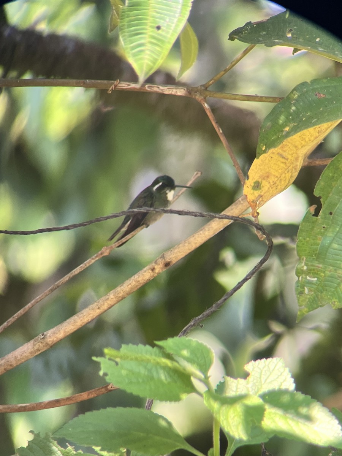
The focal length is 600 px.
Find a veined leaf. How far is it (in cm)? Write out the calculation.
Pixel: (146, 373)
Endpoints: (93, 358), (195, 389)
Apparent size = √((195 - 93)² + (389 - 358)²) = 107 px
Actual size ≈ 7.4 cm
Distance = focal length · actual size / apparent size = 600 · 7.4 / 107 = 41.5 cm
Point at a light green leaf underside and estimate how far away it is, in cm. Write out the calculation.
Pixel: (187, 49)
Endpoints: (179, 78), (188, 22)
Apparent size = √((188 - 179)² + (78 - 22)²) = 57 px
Actual size ≈ 5.8 cm
Distance = focal length · actual size / apparent size = 600 · 5.8 / 57 = 61.1 cm
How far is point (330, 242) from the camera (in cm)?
49.3
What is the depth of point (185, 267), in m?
0.760
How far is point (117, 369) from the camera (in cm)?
41.1
